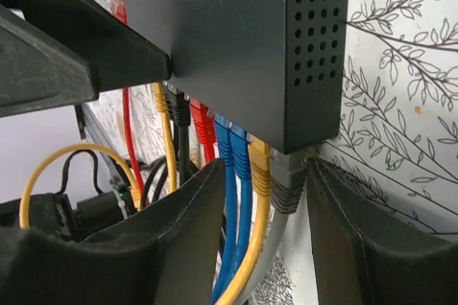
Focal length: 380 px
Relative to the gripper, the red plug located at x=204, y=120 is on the left.
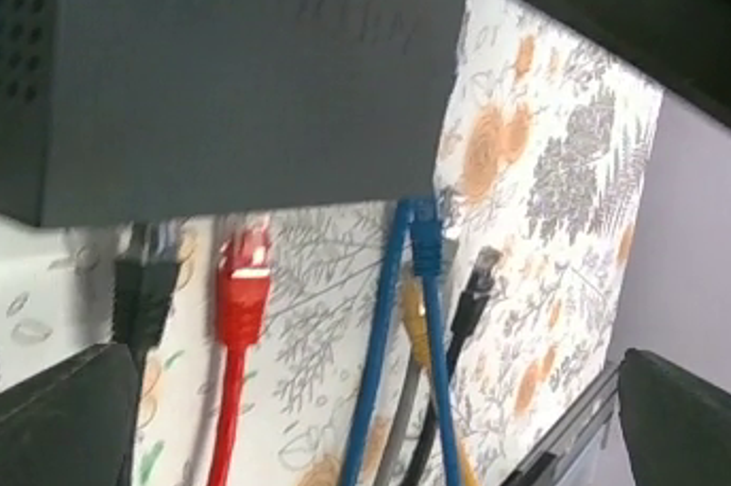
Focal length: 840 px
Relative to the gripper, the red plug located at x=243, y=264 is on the left.
